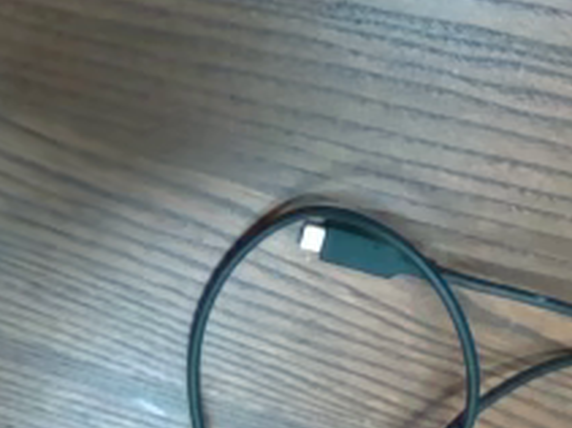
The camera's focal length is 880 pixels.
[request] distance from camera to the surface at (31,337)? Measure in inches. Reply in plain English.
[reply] Roughly 10.9 in from the viewpoint.
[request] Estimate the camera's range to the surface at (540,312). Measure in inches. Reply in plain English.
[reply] I'd estimate 11.3 in.
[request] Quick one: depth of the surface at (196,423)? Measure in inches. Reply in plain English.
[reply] About 11.5 in.
